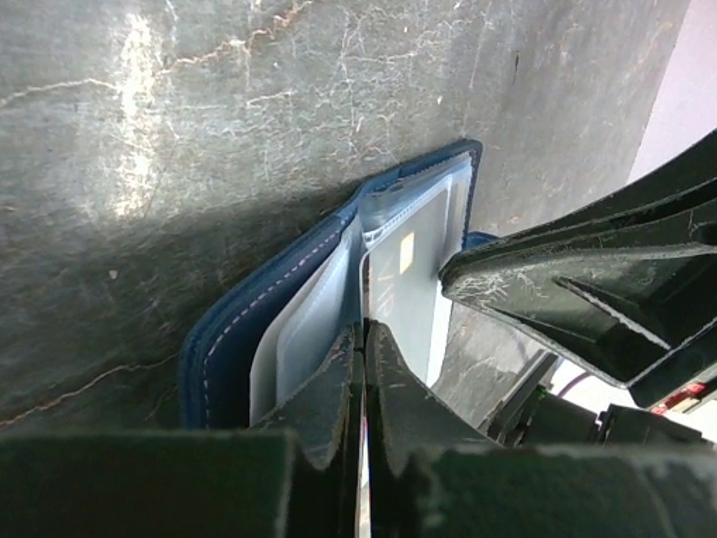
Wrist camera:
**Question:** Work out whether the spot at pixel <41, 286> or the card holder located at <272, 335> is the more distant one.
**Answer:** card holder located at <272, 335>

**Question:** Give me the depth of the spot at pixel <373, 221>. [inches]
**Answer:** 5.6

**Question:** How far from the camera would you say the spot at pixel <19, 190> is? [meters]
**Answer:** 0.077

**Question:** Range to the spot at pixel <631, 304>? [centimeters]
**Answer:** 18.8

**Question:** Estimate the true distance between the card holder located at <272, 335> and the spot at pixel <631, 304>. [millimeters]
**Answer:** 136

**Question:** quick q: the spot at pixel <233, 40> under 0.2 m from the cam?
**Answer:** Yes.

